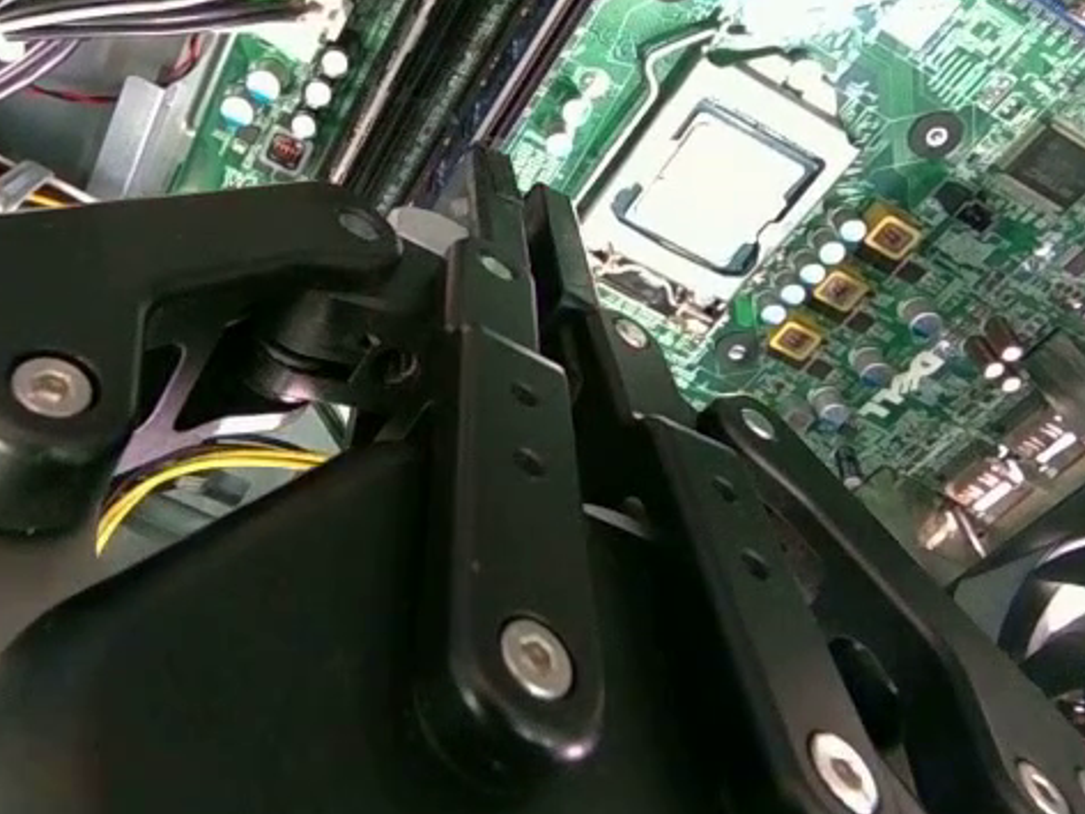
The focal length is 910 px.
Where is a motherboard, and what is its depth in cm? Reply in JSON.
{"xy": [835, 58], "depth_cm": 20.7}
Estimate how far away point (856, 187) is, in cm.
22.3
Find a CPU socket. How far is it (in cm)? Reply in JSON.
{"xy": [727, 166], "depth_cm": 21.8}
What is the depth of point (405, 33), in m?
0.20
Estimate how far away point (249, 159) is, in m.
0.23
